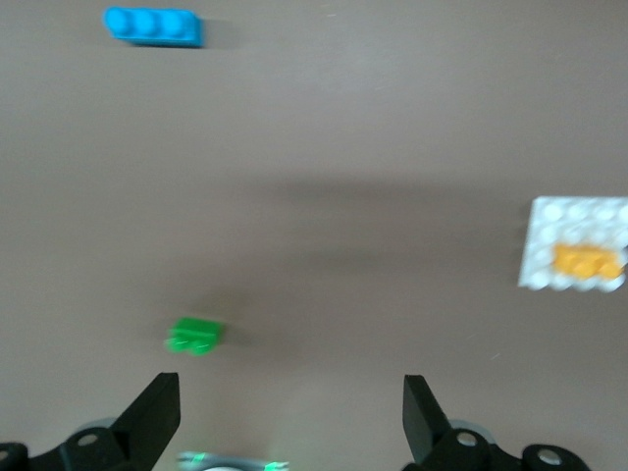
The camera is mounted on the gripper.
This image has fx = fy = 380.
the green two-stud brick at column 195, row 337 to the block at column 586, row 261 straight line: 540 millimeters
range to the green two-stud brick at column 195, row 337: 568 millimeters
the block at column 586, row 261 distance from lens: 471 millimeters
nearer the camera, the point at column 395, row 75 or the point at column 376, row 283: the point at column 395, row 75
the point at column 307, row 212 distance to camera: 531 millimeters
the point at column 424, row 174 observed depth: 503 millimeters
